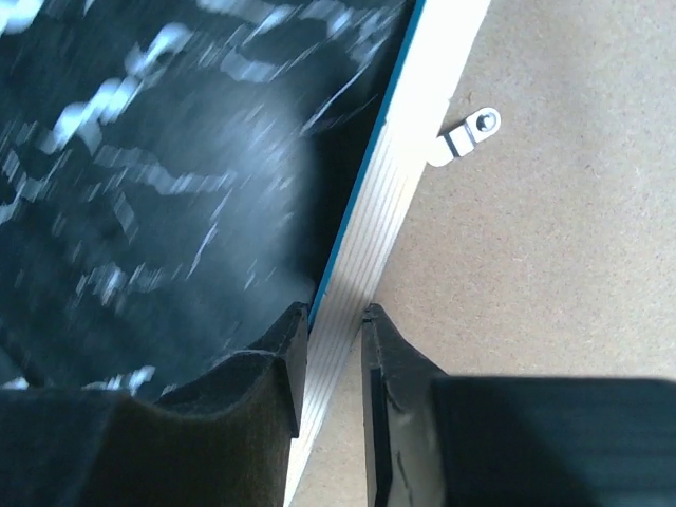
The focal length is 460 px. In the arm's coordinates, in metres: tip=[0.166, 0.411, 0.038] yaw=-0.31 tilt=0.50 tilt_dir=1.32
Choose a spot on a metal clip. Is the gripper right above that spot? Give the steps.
Metal clip: at (451, 147)
Going straight down, the gripper lands at: (334, 306)
Gap right in the image ≈ 0.036 m
Gap up in the image ≈ 0.050 m
Image right, in the arm's axes = (cos(yaw), sin(yaw)) = (cos(-0.31), sin(-0.31)) = (0.952, -0.305)
Image up, in the arm's axes = (-sin(yaw), cos(yaw)) = (0.305, 0.952)
Move = gap right × image right + gap up × image up = 0.036 × (0.952, -0.305) + 0.050 × (0.305, 0.952) = (0.050, 0.037) m
Goal = tip + move = (0.166, 0.411) + (0.050, 0.037) = (0.216, 0.448) m
Distance to move = √(0.050² + 0.037²) = 0.062 m
Lined up (within 0.02 m)? 0.062 ≥ 0.02, so no
